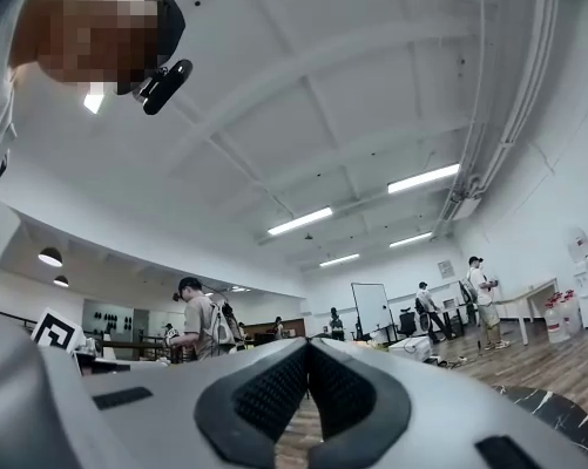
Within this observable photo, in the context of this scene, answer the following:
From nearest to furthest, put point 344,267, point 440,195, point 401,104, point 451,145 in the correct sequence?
point 401,104 → point 451,145 → point 440,195 → point 344,267

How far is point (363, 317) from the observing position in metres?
2.585

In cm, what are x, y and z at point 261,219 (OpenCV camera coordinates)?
(-78.6, -35.5, 422.5)

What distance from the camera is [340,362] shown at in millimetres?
68

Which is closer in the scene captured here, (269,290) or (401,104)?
(401,104)

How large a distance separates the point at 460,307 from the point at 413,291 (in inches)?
57.36

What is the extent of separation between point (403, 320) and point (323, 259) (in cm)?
318.4

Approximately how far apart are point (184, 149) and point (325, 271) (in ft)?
16.960

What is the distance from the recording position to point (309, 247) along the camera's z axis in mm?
5497

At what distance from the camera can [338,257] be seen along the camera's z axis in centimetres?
538.1

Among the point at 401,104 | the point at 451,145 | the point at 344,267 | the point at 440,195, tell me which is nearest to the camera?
the point at 401,104

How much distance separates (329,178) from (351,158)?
0.581 metres

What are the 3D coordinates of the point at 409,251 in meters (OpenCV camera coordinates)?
(3.688, 0.485, 4.956)

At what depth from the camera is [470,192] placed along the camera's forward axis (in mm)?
2632

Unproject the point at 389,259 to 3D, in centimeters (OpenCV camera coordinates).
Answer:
(306.9, 77.6, 516.2)

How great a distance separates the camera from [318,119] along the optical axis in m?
2.429

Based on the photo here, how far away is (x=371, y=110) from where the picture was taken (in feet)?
7.368

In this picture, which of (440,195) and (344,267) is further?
(344,267)

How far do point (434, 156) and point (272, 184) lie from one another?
3241 mm

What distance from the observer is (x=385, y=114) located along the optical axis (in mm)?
2263

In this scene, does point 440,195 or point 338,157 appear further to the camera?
point 440,195

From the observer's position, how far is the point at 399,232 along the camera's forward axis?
475.1cm

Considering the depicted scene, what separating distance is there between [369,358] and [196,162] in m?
3.518
